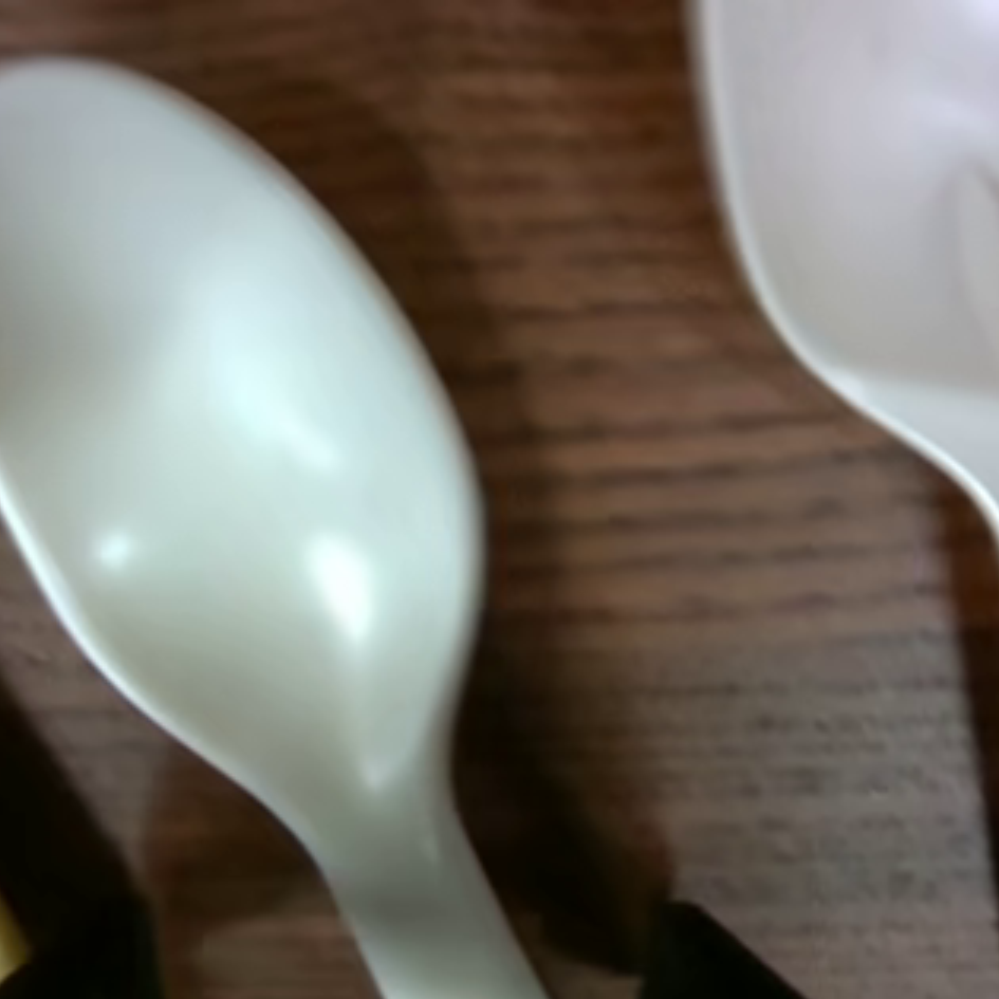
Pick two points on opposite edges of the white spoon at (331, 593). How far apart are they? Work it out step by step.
Real span ~ 3.3 cm
Edge pixels: (130, 700), (481, 515)
Span in the image = sqrt((481 - 130)**2 + (700 - 515)**2) = 397 px
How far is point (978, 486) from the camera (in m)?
0.080
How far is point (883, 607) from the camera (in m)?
0.085
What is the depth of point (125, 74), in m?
0.071
